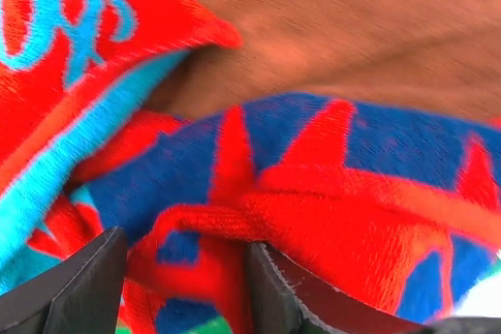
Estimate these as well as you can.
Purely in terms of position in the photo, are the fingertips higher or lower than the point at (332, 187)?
Lower
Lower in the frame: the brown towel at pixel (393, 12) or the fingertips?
The fingertips
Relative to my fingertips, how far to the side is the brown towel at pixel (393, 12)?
Right 79 millimeters
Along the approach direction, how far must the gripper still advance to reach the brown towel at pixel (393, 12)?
64 millimeters
